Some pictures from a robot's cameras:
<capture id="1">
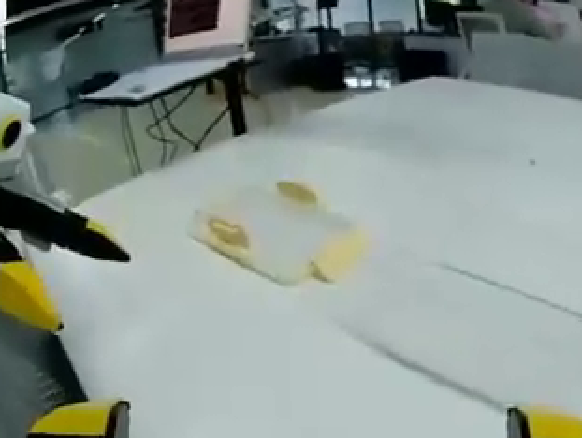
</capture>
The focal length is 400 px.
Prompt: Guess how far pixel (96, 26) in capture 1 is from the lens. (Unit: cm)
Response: 454.6 centimeters, roughly.

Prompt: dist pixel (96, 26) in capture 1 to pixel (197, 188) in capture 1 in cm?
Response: Around 541.9 centimeters.

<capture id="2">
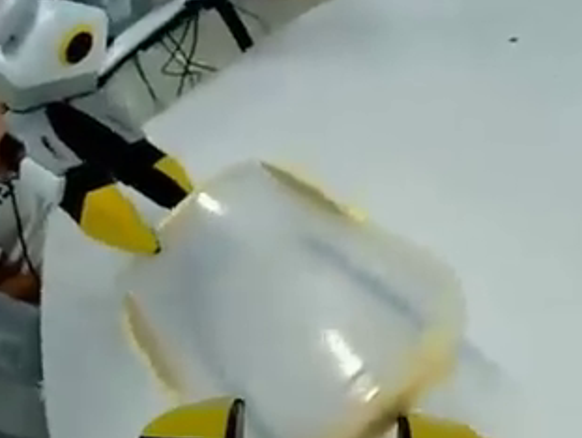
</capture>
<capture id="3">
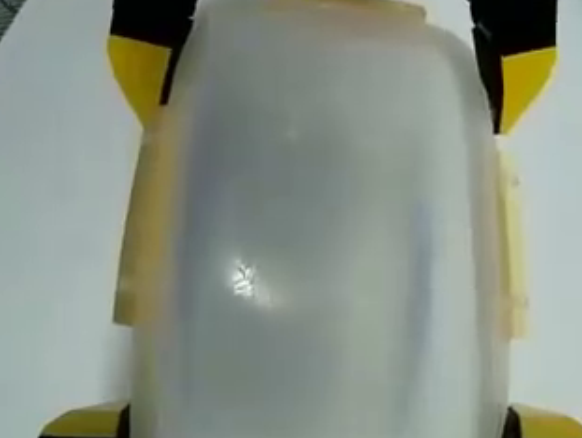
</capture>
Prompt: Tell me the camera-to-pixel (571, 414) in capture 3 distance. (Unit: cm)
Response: Depth: 17.0 centimeters.

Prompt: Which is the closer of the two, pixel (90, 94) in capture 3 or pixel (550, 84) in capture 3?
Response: The nearer one is pixel (90, 94) in capture 3.

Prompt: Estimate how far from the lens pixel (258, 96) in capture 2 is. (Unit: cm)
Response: The depth is 51.7 centimeters.

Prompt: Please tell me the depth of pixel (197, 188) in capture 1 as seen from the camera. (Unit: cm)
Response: That's 55.3 centimeters.

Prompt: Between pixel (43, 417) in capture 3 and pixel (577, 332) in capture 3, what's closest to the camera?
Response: Pixel (43, 417) in capture 3 is closer to the camera.

